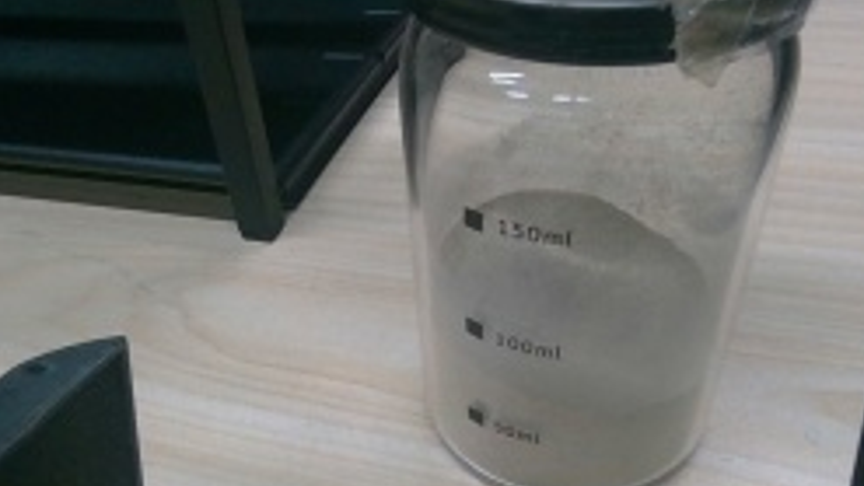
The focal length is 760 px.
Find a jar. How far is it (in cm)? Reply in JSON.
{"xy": [596, 246], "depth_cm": 14.2}
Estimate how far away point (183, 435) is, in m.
0.21
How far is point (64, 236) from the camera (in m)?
0.29
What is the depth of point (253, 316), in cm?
24.7
